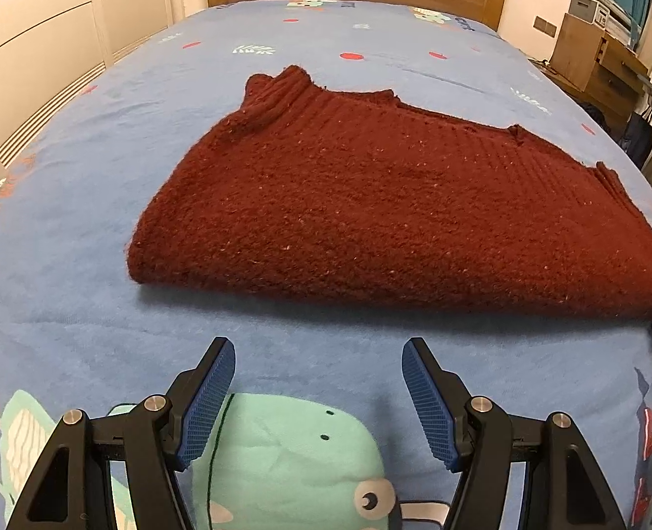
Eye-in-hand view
How far is the blue dinosaur-print sheet at pixel column 66, row 305 located from the maroon knitted sweater at pixel column 394, row 210, in mm?
230

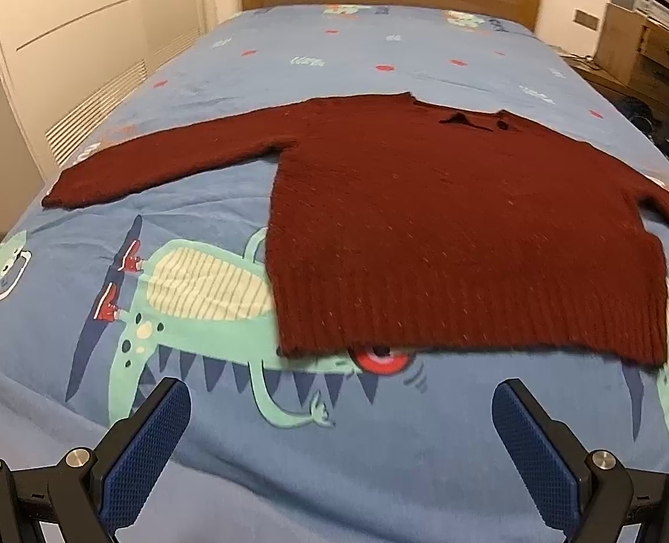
How far is the spot at pixel column 299, row 478 located from the blue bed cover at pixel column 336, row 495, in mm?
29

